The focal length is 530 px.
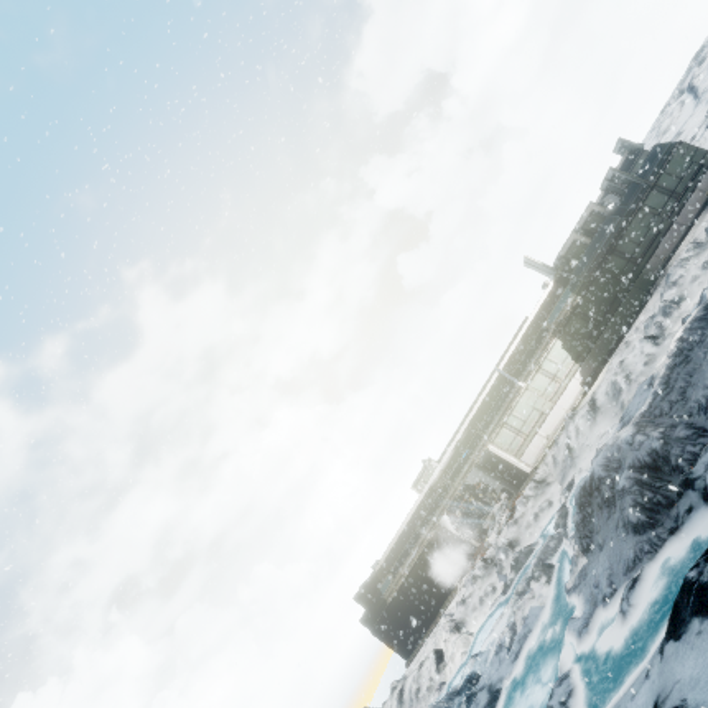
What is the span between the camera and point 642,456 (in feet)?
44.9

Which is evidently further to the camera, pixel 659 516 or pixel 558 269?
pixel 558 269

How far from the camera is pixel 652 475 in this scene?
1329 cm

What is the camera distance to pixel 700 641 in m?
7.97

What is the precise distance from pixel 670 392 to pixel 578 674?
7.37 m

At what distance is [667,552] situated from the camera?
12.0 metres

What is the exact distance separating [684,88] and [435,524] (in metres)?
46.0

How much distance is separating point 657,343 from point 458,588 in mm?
16786

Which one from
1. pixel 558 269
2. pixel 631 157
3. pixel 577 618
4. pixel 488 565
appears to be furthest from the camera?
pixel 631 157

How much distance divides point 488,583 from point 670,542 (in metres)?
15.8

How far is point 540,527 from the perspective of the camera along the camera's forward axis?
24.9 meters

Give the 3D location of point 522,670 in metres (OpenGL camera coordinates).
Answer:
(5.13, -9.74, -16.08)

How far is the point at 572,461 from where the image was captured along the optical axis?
83.0ft

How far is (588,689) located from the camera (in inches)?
463

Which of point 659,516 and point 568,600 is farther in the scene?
point 568,600

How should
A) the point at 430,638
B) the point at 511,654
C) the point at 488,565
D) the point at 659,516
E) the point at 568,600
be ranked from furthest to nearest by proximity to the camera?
the point at 430,638 → the point at 488,565 → the point at 511,654 → the point at 568,600 → the point at 659,516

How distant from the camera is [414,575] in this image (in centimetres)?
3188

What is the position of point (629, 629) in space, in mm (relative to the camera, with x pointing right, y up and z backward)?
(5893, -5966, -11538)

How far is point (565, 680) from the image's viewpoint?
40.6 ft

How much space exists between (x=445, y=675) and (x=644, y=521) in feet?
52.6

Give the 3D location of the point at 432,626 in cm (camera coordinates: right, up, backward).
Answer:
(459, -1623, -3085)

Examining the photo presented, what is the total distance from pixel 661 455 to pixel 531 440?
56.8ft

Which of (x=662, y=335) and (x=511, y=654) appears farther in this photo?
(x=662, y=335)
